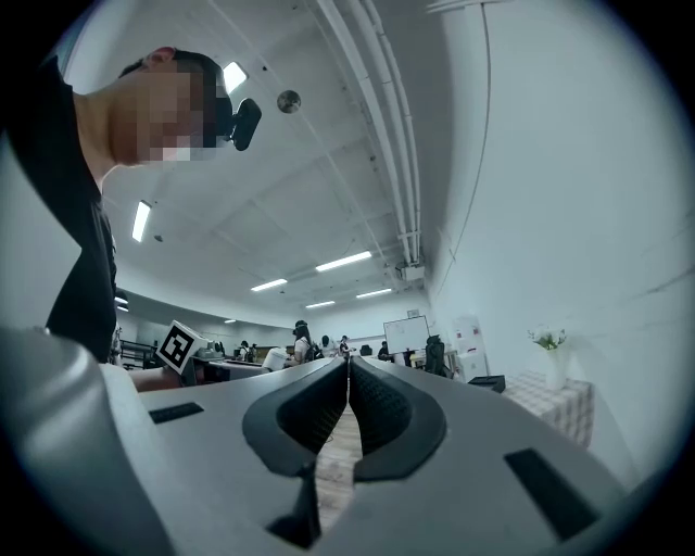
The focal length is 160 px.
lens-to-point at (365, 191) distance: 2.84 m
lens-to-point at (237, 231) distance: 3.36 m
lens-to-point at (314, 255) distance: 4.42 m
lens-to-point at (216, 231) distance: 3.19 m
lens-to-point at (495, 270) distance: 1.10 m
lens-to-point at (403, 273) distance: 4.34 m
depth to the point at (437, 205): 2.22 m
